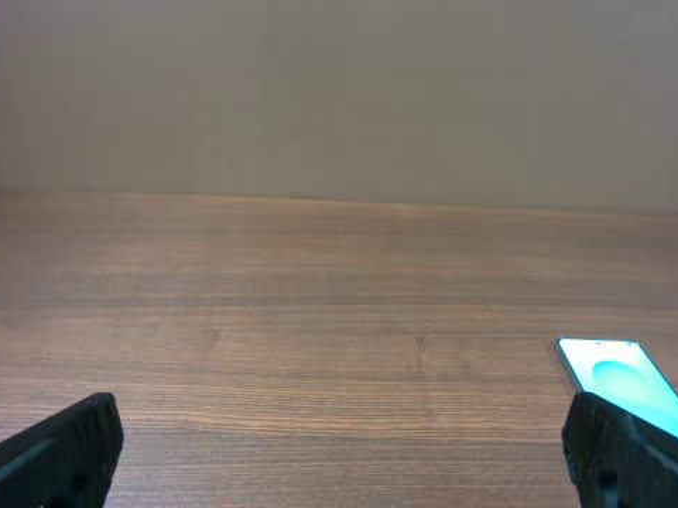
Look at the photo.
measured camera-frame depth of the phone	352 mm
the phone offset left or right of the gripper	right 205 mm
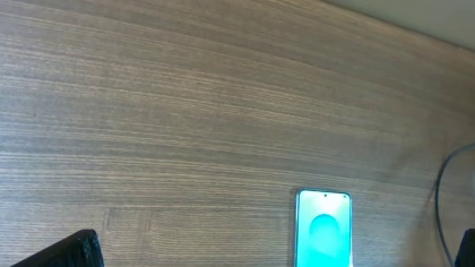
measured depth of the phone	403 mm
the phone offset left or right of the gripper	right 45 mm
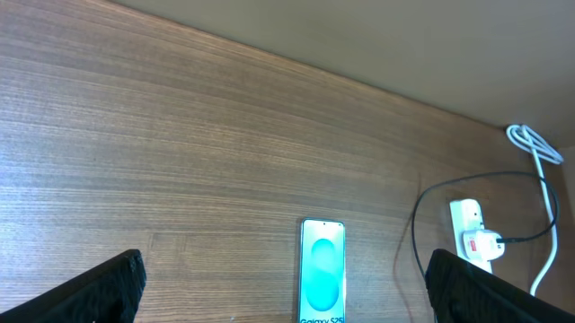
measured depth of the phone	404 mm
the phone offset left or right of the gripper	right 47 mm
